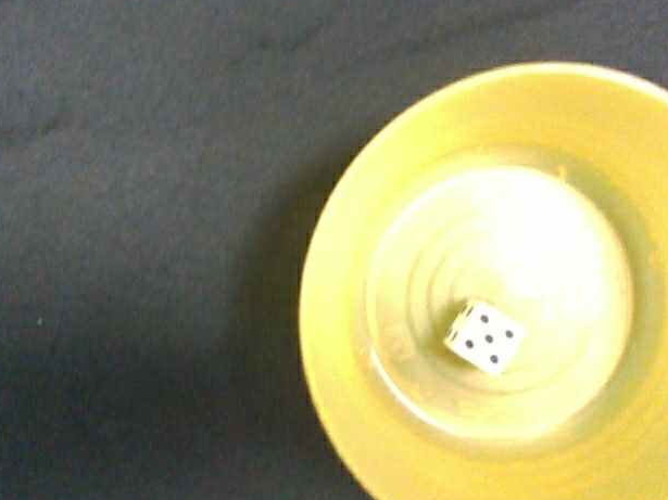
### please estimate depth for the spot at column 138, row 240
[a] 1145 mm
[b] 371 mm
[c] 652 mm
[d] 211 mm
[d] 211 mm

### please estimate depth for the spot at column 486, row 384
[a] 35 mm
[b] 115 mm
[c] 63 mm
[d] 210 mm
[d] 210 mm

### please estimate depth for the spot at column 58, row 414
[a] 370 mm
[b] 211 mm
[b] 211 mm

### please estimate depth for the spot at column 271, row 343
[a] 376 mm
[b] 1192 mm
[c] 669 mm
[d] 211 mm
[d] 211 mm

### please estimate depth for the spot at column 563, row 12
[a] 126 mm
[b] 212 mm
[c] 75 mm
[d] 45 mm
[b] 212 mm

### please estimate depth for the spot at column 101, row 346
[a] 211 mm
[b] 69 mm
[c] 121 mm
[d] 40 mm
[a] 211 mm

